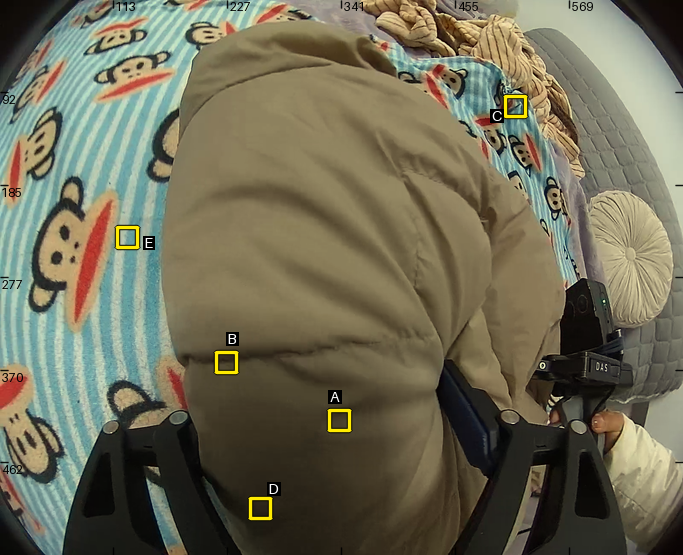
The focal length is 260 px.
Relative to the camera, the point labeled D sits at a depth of 6.2 cm.
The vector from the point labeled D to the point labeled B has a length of 5.2 cm.
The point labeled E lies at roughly 11.2 cm from the camera.
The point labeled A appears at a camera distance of 6.8 cm.
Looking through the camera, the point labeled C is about 32.2 cm away.
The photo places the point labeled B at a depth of 6.6 cm.
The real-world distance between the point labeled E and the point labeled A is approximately 14.8 cm.
